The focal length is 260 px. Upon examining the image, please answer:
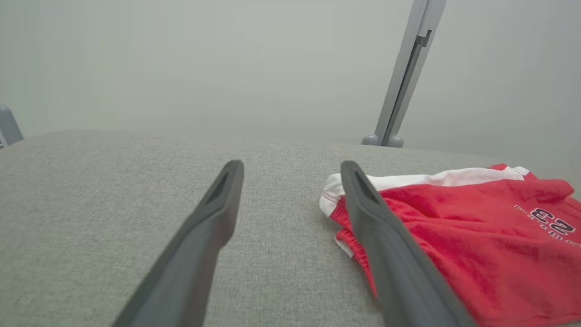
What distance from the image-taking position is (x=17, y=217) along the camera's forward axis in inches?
8.45

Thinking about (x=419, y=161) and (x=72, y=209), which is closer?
(x=72, y=209)

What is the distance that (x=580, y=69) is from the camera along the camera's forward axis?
0.544 meters

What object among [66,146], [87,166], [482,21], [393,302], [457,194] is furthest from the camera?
[482,21]

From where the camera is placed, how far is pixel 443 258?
0.150m

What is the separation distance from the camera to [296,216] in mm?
233

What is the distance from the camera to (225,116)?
64.8 cm

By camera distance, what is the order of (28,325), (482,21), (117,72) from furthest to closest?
(117,72) → (482,21) → (28,325)

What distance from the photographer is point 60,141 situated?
0.330m

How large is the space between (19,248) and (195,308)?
22.0cm

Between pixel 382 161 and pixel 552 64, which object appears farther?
pixel 552 64

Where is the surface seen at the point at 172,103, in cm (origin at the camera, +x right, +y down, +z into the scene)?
(-29.0, -14.9, 63.3)

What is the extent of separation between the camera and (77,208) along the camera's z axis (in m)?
0.227

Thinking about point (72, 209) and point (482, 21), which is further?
point (482, 21)

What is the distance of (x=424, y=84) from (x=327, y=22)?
0.905 feet

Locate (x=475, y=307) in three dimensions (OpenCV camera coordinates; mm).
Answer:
(101, 78, 136)

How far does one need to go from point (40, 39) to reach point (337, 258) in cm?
78.4

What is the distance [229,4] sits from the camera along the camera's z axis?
50.5cm

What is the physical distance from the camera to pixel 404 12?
1.647 ft

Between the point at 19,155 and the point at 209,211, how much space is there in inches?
14.55

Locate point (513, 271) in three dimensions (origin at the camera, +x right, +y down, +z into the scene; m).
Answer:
(0.128, 0.062, 0.141)

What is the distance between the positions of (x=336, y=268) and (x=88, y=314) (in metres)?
0.160

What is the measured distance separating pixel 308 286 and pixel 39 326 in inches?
6.41
